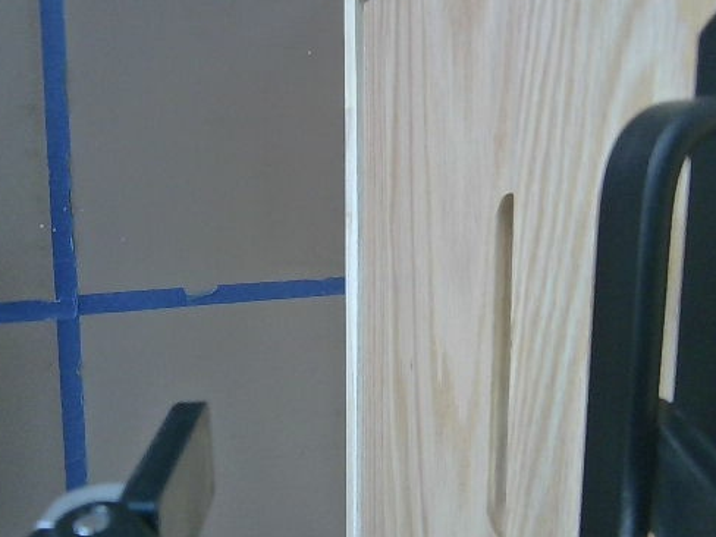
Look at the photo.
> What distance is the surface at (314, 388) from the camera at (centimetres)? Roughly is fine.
38
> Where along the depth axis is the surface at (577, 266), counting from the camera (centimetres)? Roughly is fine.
20
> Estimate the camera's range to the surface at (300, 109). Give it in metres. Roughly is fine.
0.35
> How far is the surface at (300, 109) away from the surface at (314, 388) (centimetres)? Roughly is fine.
15
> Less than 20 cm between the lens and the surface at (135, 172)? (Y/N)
N.
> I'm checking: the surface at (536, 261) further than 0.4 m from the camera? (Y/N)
N.
